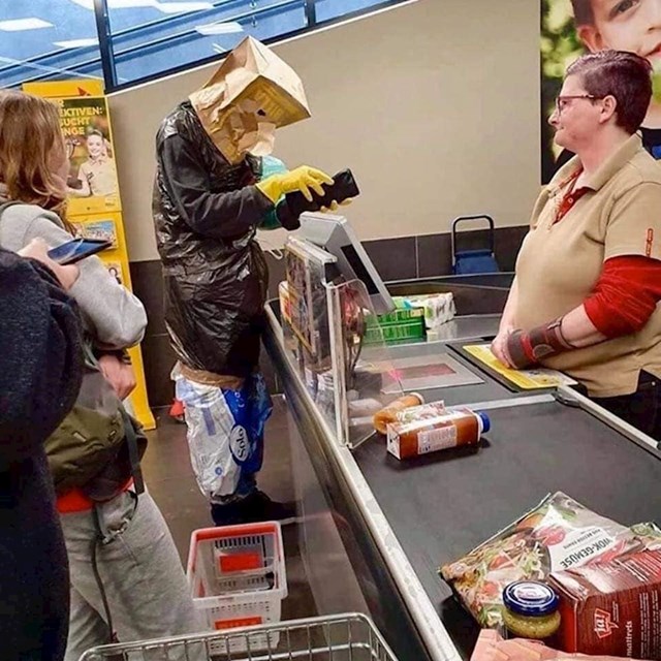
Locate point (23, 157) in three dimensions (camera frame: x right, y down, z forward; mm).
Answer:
(-589, -332, 1410)

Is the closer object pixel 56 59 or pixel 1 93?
pixel 1 93

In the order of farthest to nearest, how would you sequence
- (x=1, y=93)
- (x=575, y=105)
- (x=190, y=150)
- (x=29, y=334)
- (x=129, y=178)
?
(x=129, y=178) → (x=190, y=150) → (x=575, y=105) → (x=1, y=93) → (x=29, y=334)

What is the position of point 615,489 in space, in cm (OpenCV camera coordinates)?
(46, 26, 119)

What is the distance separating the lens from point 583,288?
1856 mm

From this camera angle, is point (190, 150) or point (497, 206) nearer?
point (190, 150)

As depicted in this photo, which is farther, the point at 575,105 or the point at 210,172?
the point at 210,172

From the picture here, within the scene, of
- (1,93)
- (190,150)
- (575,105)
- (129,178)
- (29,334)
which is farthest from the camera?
(129,178)

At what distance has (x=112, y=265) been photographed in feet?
13.8

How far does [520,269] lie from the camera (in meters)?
2.06

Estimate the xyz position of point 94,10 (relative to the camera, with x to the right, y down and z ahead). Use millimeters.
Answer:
(-1388, -1880, 4324)

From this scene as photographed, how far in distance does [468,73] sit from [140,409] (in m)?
2.80

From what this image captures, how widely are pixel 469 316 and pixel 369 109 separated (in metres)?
2.12

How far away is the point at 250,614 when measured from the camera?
2.08m

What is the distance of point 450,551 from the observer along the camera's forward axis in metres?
1.04

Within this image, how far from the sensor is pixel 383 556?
3.40 ft

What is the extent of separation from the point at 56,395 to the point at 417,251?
3818mm

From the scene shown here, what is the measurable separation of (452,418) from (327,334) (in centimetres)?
31

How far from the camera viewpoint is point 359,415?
1.48m

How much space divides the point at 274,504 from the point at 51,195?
6.40ft

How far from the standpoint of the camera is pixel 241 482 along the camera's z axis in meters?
2.85

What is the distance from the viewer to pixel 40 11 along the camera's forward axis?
172 inches

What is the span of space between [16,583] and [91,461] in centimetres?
46
